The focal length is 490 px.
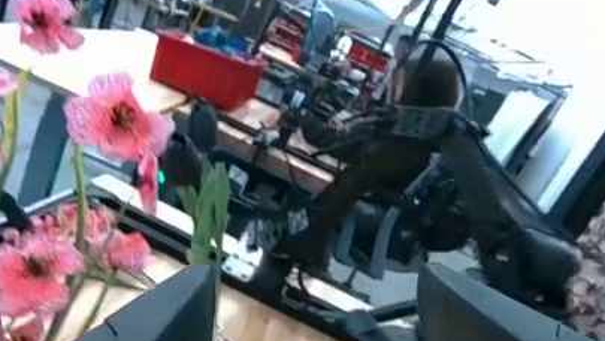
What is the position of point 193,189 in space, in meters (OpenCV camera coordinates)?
(-0.097, 0.017, 0.426)

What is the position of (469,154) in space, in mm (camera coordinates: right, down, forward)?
(176, -16, 522)

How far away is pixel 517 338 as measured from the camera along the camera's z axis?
7.0 centimetres

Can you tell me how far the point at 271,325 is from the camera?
2.540 feet

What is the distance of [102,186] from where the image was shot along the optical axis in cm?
93.2

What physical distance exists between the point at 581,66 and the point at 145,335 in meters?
5.889

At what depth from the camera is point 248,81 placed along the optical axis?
2276mm

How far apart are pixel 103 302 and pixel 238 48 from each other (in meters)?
1.907

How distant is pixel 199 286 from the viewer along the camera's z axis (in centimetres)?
8.8

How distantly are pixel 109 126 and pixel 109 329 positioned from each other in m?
0.131

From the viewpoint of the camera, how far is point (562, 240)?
0.445 m

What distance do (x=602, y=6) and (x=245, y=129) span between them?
14.658ft

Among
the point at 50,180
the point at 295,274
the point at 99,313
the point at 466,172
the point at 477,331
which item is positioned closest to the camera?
the point at 477,331

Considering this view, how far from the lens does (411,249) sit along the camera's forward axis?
7.860ft

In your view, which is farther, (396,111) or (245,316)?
(245,316)

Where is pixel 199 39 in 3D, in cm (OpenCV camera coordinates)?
(-47.5, -59.6, 223.5)

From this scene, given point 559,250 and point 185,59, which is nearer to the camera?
point 559,250

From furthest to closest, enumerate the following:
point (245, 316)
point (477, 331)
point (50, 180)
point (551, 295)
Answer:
point (50, 180)
point (245, 316)
point (551, 295)
point (477, 331)

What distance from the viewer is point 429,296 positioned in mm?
99

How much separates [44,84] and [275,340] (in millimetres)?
1227

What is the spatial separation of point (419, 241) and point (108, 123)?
2338 mm

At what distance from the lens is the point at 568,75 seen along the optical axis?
5.160m

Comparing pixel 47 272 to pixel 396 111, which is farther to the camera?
pixel 396 111
